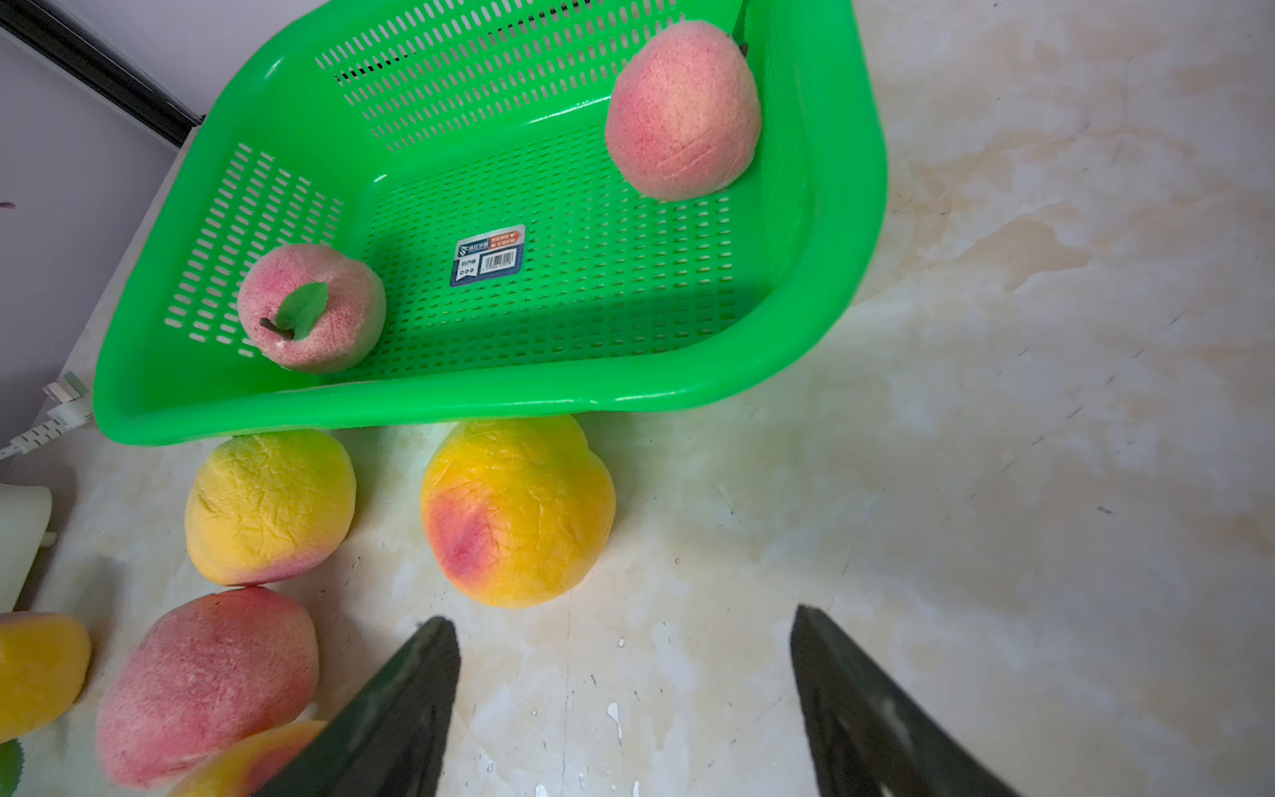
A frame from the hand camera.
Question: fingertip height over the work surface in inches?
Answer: 4.1 inches.

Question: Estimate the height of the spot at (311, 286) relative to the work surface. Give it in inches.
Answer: 2.1 inches.

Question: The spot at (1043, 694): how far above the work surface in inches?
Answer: 0.0 inches.

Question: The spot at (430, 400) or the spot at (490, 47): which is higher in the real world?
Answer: The spot at (430, 400).

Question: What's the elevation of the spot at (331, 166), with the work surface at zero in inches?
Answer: 1.4 inches.

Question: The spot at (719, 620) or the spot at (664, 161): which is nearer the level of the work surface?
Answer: The spot at (719, 620).

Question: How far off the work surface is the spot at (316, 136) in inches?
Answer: 2.0 inches.

